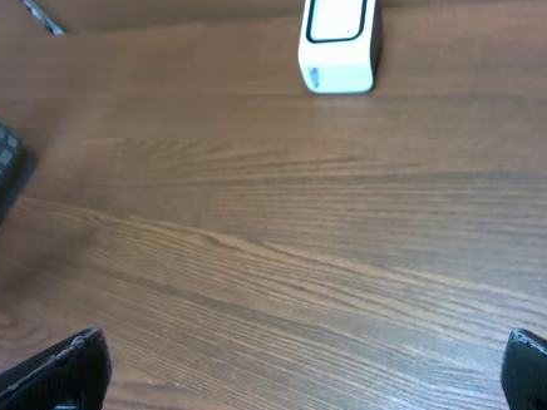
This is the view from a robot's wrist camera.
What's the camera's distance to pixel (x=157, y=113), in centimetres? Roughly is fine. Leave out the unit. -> 64
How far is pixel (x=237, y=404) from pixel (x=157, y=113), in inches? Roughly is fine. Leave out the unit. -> 17
